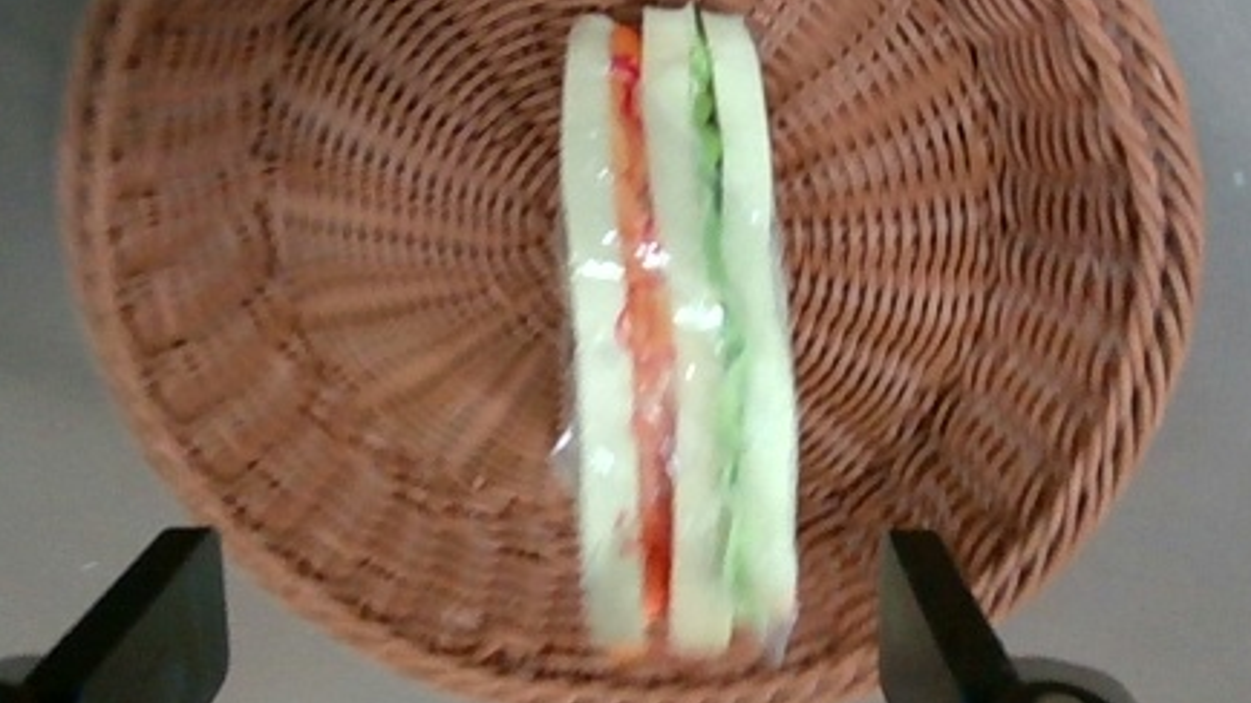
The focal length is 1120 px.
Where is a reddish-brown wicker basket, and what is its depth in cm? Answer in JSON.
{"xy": [295, 177], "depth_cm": 33.3}
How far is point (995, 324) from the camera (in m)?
0.323
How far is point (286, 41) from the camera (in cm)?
32.0
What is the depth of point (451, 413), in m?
0.356
